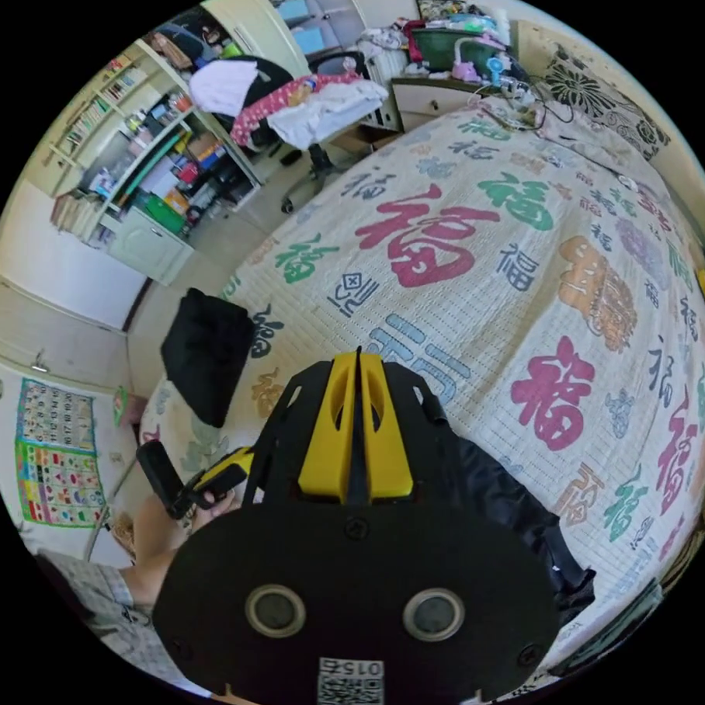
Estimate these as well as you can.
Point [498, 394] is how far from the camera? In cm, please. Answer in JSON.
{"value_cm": 20.9}
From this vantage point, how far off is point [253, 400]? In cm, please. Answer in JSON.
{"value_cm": 30.6}
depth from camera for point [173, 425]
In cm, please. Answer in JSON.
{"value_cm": 35.5}
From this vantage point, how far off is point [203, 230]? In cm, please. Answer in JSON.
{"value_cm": 142.6}
